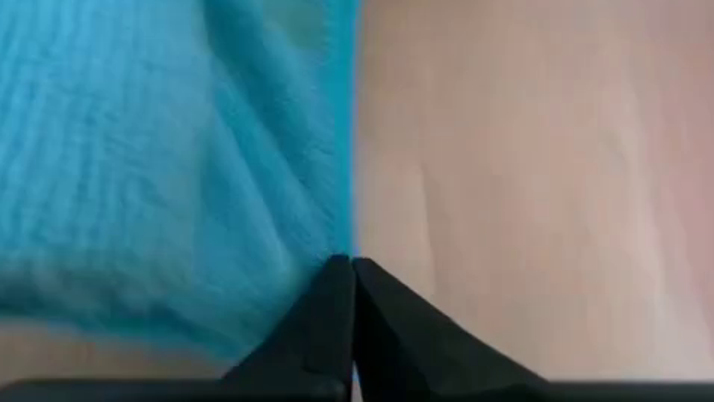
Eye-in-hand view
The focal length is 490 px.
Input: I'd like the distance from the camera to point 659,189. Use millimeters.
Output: About 167 mm from the camera.
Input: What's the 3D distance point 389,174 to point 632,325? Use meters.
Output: About 0.089 m.
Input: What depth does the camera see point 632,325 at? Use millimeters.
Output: That's 151 mm.
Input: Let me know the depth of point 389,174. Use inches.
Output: Maybe 5.0 in.
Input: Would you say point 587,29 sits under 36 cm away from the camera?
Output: yes
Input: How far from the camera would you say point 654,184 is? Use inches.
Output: 6.5 in or so.
